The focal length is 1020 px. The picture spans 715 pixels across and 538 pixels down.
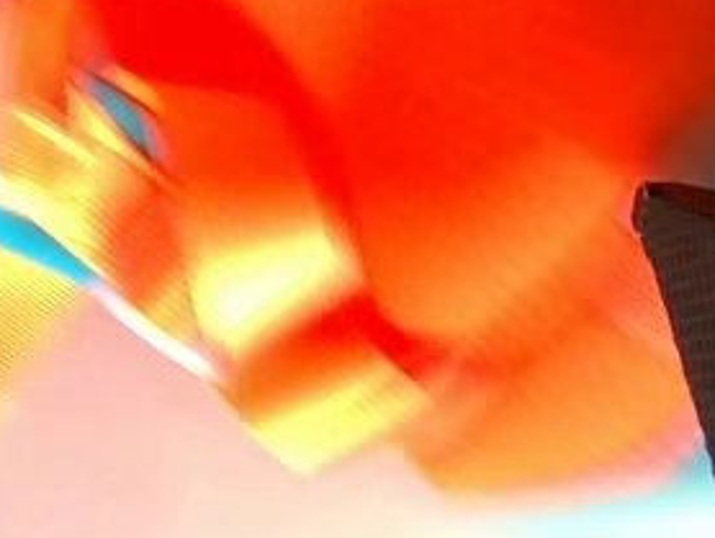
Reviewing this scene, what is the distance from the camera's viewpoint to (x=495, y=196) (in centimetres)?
10.9

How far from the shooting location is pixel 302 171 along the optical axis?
0.12 meters

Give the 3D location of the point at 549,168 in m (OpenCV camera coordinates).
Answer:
(0.019, -0.010, 0.105)

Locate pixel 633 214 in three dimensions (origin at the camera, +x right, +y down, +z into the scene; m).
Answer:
(0.026, -0.006, 0.102)

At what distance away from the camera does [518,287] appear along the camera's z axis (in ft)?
0.37

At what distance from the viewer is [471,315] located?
0.384ft

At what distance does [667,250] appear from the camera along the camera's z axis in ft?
0.32

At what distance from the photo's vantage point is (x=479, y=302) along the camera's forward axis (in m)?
0.12

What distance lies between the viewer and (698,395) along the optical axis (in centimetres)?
10.0

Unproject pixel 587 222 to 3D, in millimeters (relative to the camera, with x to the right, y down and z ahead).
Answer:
(23, -5, 107)

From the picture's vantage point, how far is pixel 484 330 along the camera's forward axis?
117 mm

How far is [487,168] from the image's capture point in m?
0.11
